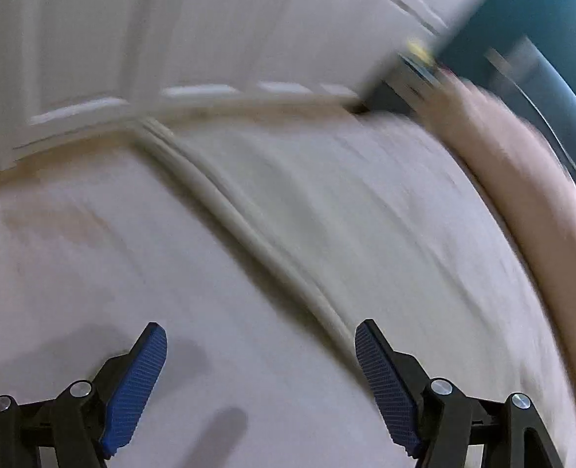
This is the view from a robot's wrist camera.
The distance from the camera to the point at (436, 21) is 1124mm.
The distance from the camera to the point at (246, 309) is 143mm.
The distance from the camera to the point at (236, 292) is 145mm.
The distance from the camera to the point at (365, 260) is 205mm.
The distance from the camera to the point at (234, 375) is 122mm.
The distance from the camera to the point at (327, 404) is 136mm.
